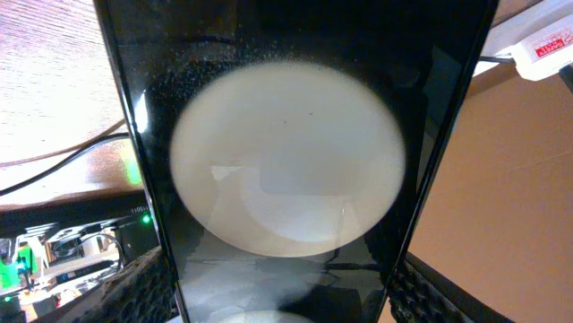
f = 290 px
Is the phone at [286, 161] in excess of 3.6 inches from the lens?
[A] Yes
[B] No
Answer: B
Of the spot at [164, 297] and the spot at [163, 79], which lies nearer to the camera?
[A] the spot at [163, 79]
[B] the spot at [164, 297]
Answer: A
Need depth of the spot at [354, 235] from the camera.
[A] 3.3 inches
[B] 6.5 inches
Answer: A
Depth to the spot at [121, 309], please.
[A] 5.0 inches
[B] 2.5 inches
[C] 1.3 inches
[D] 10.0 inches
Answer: B
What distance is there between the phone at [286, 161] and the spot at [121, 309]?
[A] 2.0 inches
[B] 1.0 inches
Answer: A
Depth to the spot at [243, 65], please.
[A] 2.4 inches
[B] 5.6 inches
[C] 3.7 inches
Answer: A
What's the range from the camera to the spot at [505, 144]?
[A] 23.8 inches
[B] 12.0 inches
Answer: A
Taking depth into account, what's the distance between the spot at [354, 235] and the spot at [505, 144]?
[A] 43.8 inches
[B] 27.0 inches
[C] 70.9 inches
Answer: B
